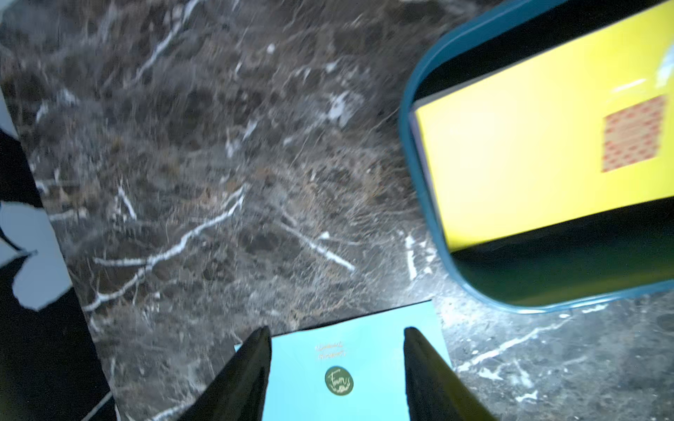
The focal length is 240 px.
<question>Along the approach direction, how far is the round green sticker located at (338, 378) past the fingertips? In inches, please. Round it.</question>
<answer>3 inches along the approach axis.</answer>
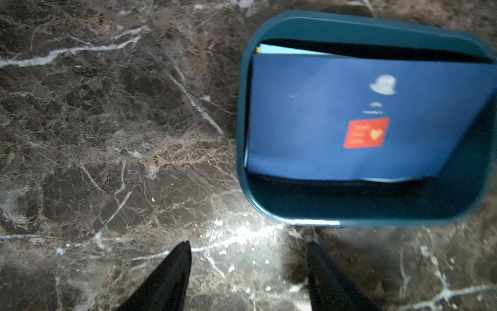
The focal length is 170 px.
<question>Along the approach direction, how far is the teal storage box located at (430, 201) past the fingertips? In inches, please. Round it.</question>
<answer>3 inches along the approach axis.</answer>
